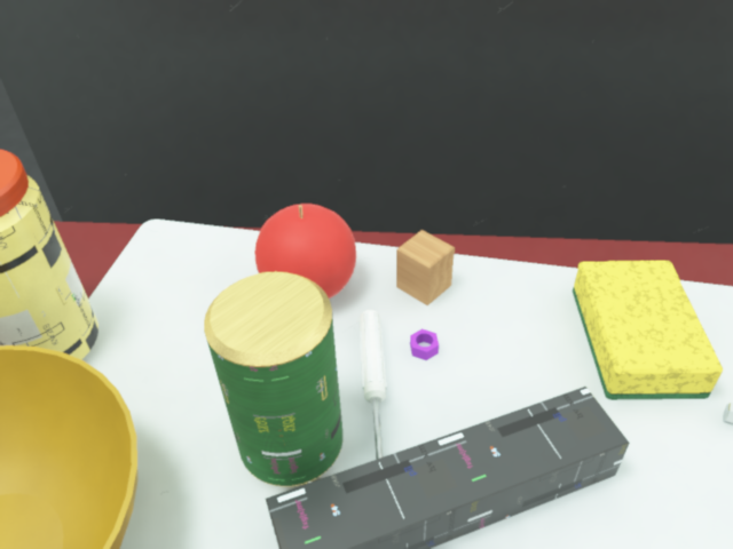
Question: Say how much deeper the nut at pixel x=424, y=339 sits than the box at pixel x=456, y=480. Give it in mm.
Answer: 119 millimetres

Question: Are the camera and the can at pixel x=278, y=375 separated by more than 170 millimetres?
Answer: yes

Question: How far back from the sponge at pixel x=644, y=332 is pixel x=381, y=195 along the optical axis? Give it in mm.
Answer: 529 millimetres

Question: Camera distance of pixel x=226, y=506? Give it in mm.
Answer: 393 millimetres

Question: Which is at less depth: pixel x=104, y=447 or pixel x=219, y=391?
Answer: pixel x=104, y=447

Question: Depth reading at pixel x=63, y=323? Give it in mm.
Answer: 445 millimetres

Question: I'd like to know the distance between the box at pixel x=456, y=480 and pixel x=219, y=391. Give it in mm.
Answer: 179 millimetres

